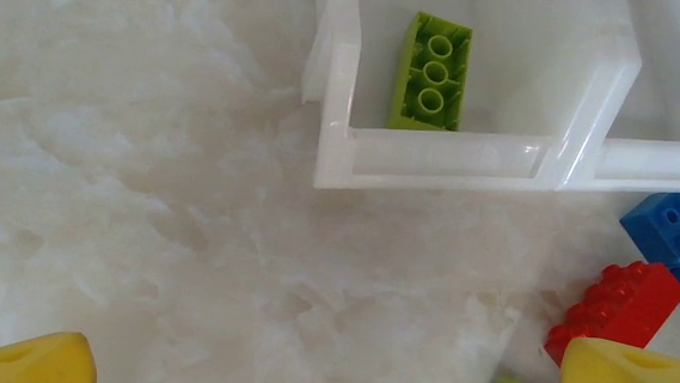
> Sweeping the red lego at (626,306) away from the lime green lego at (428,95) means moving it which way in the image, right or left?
Right
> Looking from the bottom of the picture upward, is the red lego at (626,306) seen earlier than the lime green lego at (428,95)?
Yes
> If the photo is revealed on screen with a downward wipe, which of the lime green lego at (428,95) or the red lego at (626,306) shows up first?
The lime green lego
